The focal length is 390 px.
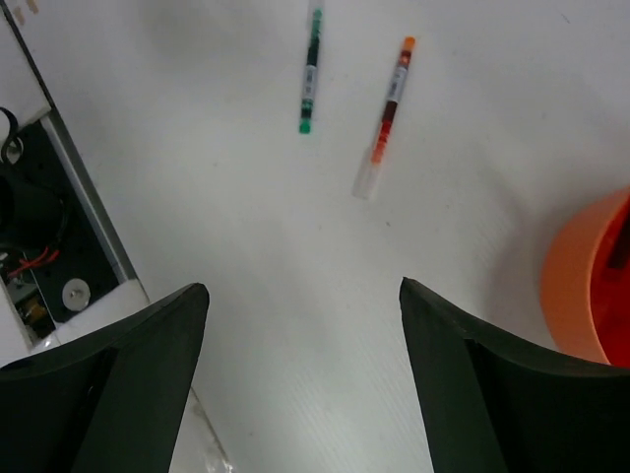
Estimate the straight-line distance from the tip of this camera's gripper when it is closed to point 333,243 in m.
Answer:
0.174

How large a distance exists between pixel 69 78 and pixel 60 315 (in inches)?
9.45

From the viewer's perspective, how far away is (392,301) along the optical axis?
1.007 feet

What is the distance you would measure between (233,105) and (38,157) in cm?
21.0

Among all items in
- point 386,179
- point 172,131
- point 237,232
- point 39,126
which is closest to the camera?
point 386,179

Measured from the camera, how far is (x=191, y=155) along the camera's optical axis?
357 mm

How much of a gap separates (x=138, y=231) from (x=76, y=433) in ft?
1.043

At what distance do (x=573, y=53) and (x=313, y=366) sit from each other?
0.320 m

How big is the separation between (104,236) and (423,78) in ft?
1.055

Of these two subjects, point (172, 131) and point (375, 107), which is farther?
point (172, 131)

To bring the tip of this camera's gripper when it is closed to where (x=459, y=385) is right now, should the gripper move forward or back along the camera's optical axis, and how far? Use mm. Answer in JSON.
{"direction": "back", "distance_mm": 62}

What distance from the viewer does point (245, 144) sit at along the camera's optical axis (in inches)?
13.68

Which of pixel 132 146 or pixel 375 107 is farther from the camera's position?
pixel 132 146

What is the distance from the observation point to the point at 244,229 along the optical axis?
13.32 inches

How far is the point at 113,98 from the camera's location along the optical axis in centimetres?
38.2

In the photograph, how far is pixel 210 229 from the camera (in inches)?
13.58

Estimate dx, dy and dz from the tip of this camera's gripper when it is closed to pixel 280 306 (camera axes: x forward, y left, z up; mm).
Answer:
(175, 25, -37)

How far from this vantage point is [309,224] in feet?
1.074

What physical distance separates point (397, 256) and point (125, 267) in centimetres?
24.7

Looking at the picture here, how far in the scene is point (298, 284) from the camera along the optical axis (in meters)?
0.323

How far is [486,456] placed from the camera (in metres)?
0.074

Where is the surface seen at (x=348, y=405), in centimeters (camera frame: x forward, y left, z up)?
(30.4, -2.5, -13.0)

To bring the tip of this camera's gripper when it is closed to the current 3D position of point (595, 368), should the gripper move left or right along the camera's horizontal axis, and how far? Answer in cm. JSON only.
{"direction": "right", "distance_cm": 5.3}

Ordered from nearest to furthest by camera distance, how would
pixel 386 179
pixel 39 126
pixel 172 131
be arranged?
1. pixel 386 179
2. pixel 172 131
3. pixel 39 126

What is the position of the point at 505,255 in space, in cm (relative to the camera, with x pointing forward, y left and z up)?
(29.4, -14.3, -1.3)

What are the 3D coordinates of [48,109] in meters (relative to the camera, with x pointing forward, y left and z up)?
(0.396, 0.276, 0.133)

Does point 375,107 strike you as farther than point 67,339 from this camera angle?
No
